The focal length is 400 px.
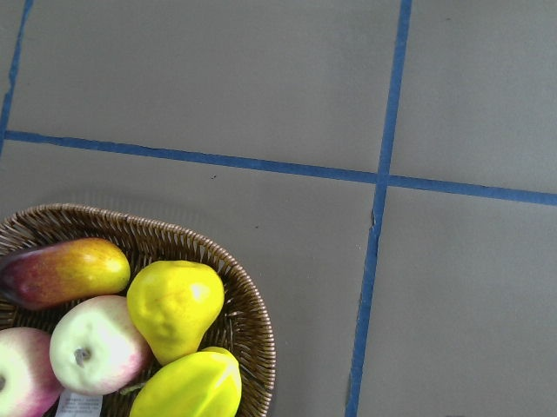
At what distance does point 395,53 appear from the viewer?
1.243 ft

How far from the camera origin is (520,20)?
366mm

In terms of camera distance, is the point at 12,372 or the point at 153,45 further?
the point at 153,45

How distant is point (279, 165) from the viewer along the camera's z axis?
384 millimetres

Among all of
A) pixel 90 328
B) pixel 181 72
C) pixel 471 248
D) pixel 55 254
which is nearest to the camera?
pixel 90 328

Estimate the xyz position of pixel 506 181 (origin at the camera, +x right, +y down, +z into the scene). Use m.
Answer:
(0.200, -0.023, 0.355)

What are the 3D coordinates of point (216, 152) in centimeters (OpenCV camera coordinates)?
(-6.2, -5.4, 39.4)

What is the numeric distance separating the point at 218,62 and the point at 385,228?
0.231 meters

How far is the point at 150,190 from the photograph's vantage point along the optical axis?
1.309 feet

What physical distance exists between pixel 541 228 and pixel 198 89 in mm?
342

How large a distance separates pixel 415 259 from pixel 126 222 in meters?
0.257

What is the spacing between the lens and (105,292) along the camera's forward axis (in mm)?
340

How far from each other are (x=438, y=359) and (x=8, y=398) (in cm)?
35.1

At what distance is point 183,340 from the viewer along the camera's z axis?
0.309m

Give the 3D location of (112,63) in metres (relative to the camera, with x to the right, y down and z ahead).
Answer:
(-0.173, -0.149, 0.418)

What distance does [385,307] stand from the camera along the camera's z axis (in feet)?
1.183

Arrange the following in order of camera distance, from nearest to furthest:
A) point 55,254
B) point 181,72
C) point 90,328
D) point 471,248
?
1. point 90,328
2. point 55,254
3. point 471,248
4. point 181,72

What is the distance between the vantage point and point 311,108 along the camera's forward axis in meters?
0.385

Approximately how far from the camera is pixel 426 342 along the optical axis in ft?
1.159

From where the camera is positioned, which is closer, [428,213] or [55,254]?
[55,254]

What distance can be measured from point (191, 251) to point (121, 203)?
9.9 cm

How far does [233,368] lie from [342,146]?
0.216m

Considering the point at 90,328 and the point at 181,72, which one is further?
the point at 181,72
